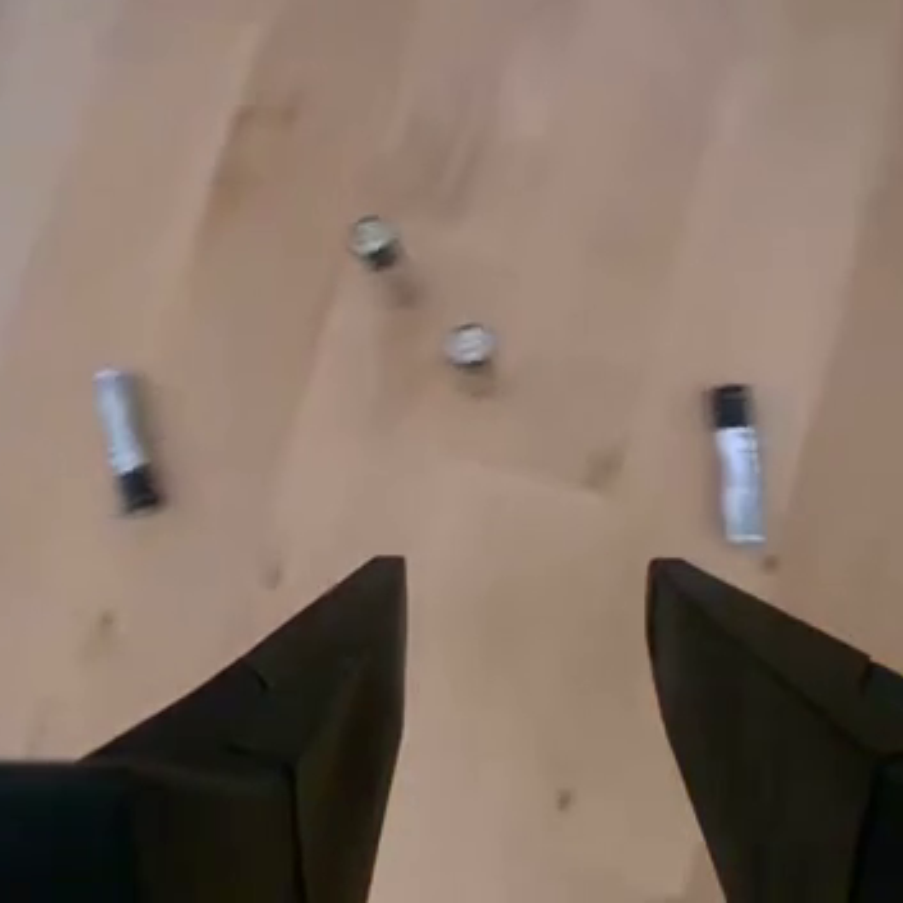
What lateral offset separates the small battery @ column 116, row 382 from the gripper's fingertips? Use inches.
left 4.4 inches
If the hand keeps moving straight where it points, how far until the fingertips are level with the small battery @ column 116, row 382? Use inches.
5.4 inches
